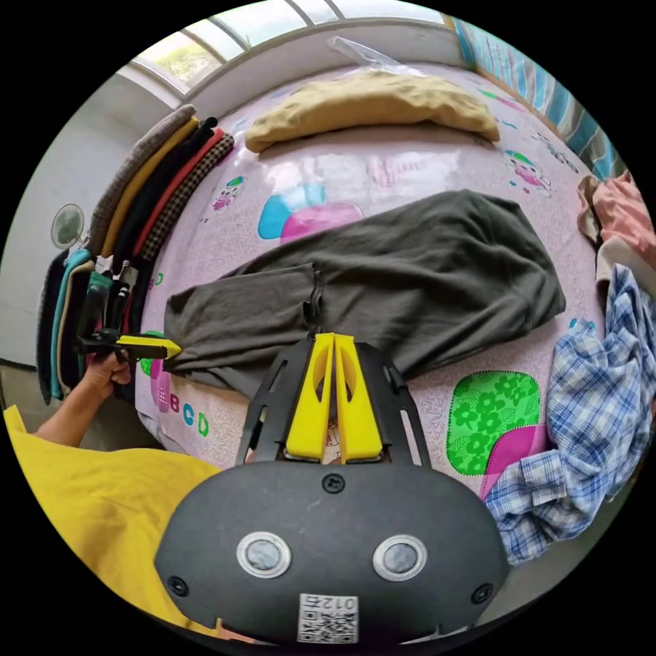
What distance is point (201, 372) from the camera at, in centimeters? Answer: 32.4
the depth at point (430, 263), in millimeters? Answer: 214
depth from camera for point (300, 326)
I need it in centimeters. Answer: 27.4
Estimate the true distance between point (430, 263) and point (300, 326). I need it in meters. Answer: 0.198
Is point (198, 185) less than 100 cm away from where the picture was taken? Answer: Yes.
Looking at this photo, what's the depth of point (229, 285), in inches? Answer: 13.1
